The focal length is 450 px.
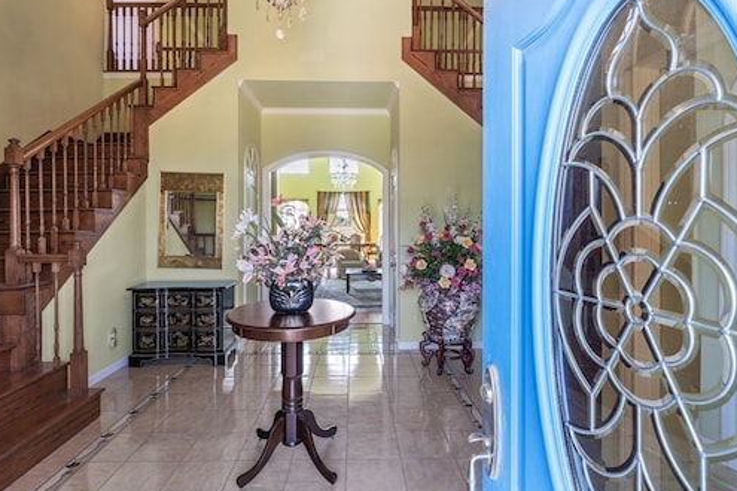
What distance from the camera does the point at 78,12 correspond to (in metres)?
5.44

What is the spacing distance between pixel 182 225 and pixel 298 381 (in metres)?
2.82

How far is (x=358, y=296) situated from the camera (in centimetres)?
905

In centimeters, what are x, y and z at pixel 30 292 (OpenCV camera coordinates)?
(-232, 32, 307)

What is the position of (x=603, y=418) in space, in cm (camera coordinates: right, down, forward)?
(37, 27, 74)

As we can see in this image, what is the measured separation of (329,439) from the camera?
9.88 feet

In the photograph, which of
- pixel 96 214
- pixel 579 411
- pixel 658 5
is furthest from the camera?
pixel 96 214

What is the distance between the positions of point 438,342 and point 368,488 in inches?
78.9

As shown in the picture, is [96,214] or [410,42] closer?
[96,214]

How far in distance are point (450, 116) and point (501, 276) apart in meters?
4.37

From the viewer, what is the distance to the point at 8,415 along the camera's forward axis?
263cm

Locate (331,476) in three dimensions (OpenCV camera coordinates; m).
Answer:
(-0.20, 1.25, 2.49)

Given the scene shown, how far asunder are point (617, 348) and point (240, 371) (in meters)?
4.11

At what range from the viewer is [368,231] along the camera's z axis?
1417 centimetres

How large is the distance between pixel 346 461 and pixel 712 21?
9.04ft

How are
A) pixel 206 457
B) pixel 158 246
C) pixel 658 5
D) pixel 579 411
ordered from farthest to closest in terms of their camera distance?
1. pixel 158 246
2. pixel 206 457
3. pixel 579 411
4. pixel 658 5

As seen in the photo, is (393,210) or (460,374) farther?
(393,210)

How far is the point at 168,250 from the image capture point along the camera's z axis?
15.8 ft

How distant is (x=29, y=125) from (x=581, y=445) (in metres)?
5.97

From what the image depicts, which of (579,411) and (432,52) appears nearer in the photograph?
(579,411)

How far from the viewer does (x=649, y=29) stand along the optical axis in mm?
590

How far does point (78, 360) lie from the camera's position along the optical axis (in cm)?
328

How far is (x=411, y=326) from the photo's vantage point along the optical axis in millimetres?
5053
